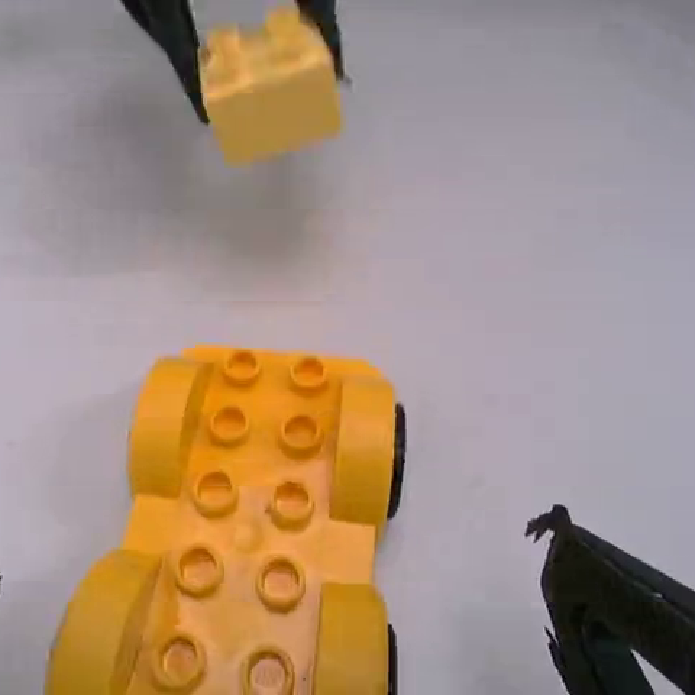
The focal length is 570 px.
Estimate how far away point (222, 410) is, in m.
0.13
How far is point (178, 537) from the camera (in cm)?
11.5
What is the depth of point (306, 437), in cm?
12.6
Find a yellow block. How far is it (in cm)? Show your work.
Location: (271, 97)
Edge pixels: (206, 105), (332, 63)
Size in the image = √((332 - 206)² + (105 - 63)²) = 133 px
Real size ≈ 3.2 cm
Depth = focal length × real size / size in the image = 570 × 3.2 / 133 = 13.7 cm
